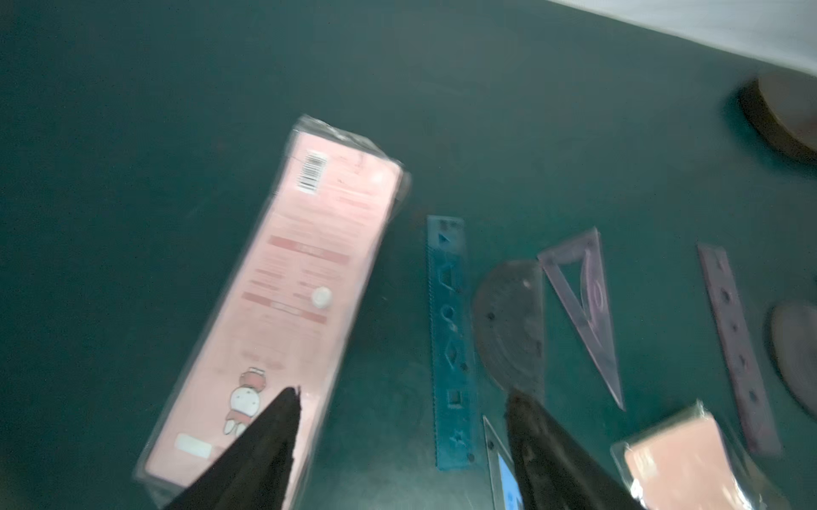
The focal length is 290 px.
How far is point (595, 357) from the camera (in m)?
0.212
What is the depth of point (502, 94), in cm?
28.0
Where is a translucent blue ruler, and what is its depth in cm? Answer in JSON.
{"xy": [458, 443], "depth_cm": 17.8}
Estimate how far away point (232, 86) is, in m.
0.229
